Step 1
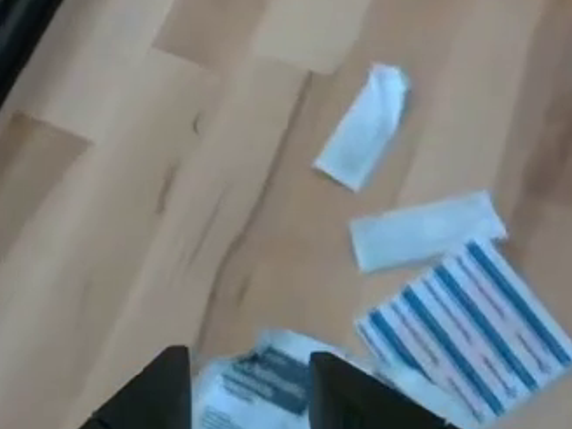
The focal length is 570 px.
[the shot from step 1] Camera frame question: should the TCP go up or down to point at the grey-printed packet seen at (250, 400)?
down

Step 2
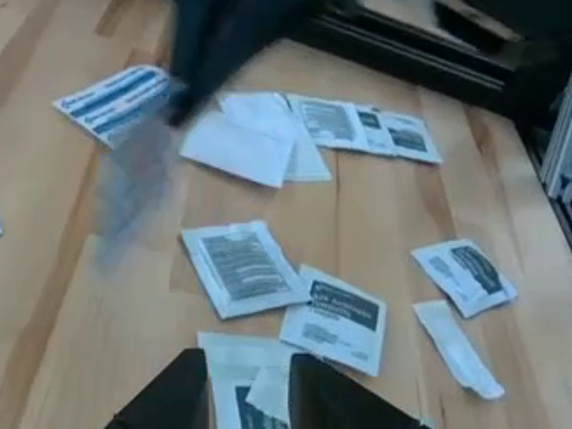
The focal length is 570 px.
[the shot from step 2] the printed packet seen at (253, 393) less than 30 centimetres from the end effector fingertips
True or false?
True.

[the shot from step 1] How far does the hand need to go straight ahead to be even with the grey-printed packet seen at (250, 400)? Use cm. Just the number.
9.1

